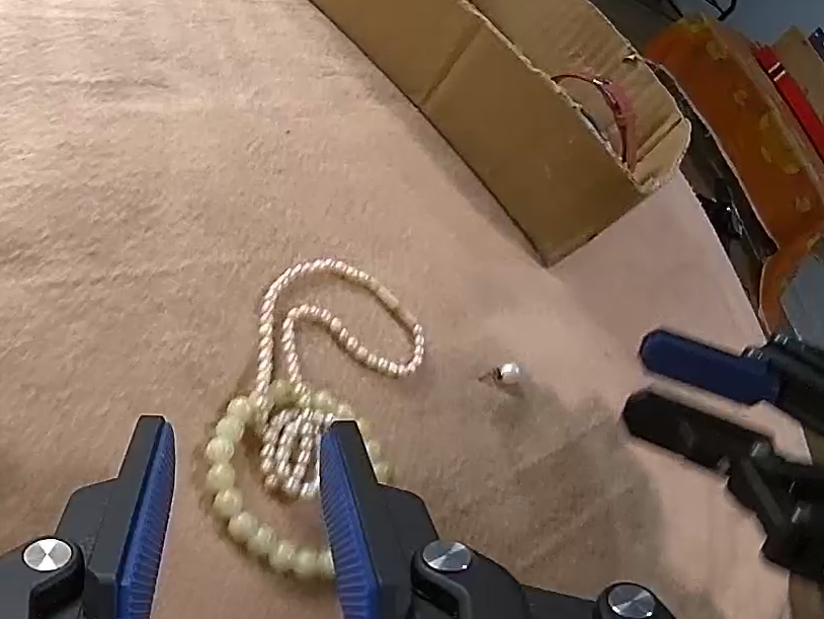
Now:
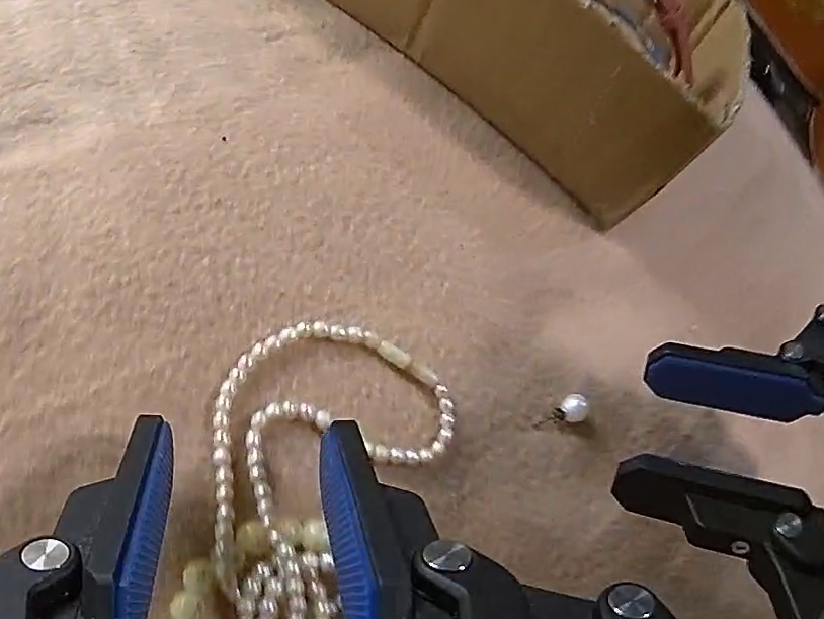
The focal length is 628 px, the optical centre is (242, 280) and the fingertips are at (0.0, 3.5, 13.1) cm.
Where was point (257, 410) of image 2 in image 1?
[292, 307]
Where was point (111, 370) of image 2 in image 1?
[198, 255]
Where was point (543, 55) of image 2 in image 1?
[520, 122]
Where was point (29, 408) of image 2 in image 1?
[136, 268]
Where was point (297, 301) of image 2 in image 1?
[326, 247]
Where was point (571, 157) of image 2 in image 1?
[528, 200]
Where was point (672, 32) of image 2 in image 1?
[622, 127]
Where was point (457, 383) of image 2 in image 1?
[428, 330]
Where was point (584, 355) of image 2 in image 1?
[521, 341]
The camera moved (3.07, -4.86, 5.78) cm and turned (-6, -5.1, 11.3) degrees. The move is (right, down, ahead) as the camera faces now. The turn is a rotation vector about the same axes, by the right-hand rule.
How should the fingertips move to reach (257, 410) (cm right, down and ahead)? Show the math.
In image 1: (292, 307)
Lens distortion: small
Without the rotation = (292, 307) rotated by (6, 5.1, -11.3) degrees = (347, 225)
Disparity in y = 225 − 410 = -185 px
Pixels from centre = 225 − 280 = -55 px
Depth = (focal length × move down − pixels from centre × move ahead) / disparity = (628 × (-4.86) − (-55) × 5.78) / (-185) = (-3052.08 − (-317.9)) / (-185) = -2734.18 / (-185) = 14.8 cm
Right of the camera = (x − centre x) × depth / focal length = (257 − 242) × 14.8 / 628 = 0.4 cm
Down from the camera = (y − centre y) × depth / focal length = (410 − 280) × 14.8 / 628 = 3.1 cm
Offset = (right, down, depth) − fingertips = (0.4, 3.1, 14.8) − (0.0, 3.5, 13.1) = (0.4, -0.4, 1.7) cm
Would the fingertips close on that exact spot? no
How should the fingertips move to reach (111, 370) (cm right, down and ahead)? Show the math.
In image 1: (198, 255)
Lens distortion: small
Without the rotation = (198, 255) rotated by (6, 5.1, -11.3) degrees = (243, 193)
Disparity in y = 193 − 370 = -177 px
Pixels from centre = 193 − 280 = -87 px
Depth = (focal length × move down − pixels from centre × move ahead) / disparity = (628 × (-4.86) − (-87) × 5.78) / (-177) = (-3052.08 − (-502.86)) / (-177) = -2549.22 / (-177) = 14.4 cm
Right of the camera = (x − centre x) × depth / focal length = (111 − 242) × 14.4 / 628 = -3.0 cm
Down from the camera = (y − centre y) × depth / focal length = (370 − 280) × 14.4 / 628 = 2.1 cm
Offset = (right, down, depth) − fingertips = (-3.0, 2.1, 14.4) − (0.0, 3.5, 13.1) = (-3.0, -1.4, 1.3) cm
Would the fingertips close on that exact spot? no
